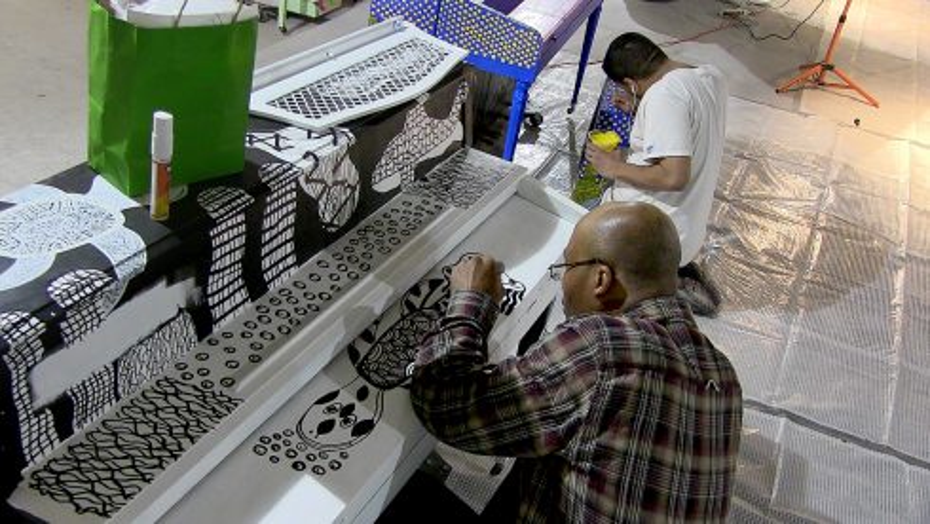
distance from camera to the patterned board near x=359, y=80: 279 centimetres
